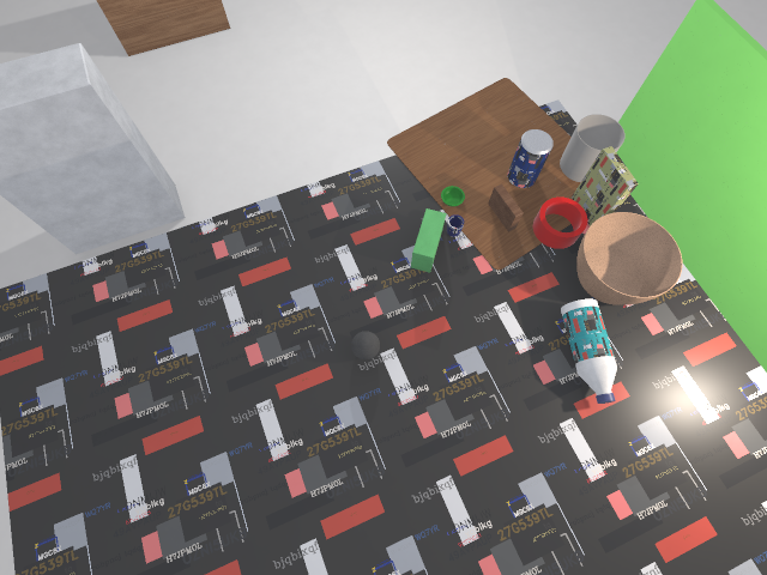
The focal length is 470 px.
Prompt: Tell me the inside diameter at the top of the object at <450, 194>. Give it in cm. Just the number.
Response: 4.5

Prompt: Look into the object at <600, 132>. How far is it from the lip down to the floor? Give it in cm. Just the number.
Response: 10.8

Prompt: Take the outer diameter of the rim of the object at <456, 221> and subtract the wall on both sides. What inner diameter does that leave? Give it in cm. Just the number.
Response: 2.9

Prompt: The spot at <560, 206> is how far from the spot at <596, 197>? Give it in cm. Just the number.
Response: 7.2

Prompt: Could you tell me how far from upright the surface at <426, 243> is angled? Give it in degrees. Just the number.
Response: 90

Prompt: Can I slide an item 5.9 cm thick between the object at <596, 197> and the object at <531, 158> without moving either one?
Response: yes

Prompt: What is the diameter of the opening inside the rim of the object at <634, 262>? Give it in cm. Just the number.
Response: 18.0

